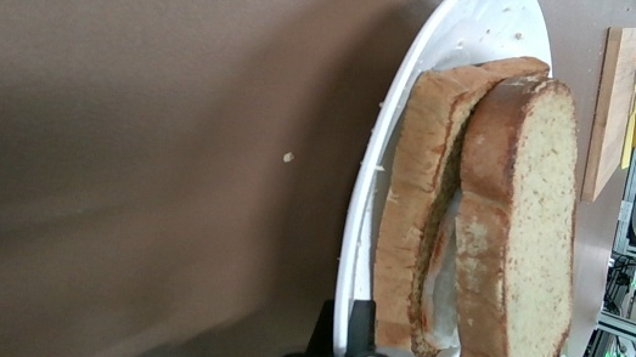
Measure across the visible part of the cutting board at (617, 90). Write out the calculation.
Physical size ≈ 23.9 cm
Edge pixels: (599, 194), (629, 28)
Size in pixels = sqrt((629 - 599)^2 + (194 - 28)^2) = 169 px
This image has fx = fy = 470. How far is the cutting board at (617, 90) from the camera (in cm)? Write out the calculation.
Distance from the camera = focal length * physical size / size in pixels = 470 * 23.9 / 169 = 66.5 cm
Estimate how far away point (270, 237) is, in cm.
15.1
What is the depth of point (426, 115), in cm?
14.7
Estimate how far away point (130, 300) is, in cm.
11.4
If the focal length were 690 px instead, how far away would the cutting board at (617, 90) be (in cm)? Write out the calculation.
Distance from the camera = focal length * physical size / size in pixels = 690 * 23.9 / 169 = 97.6 cm
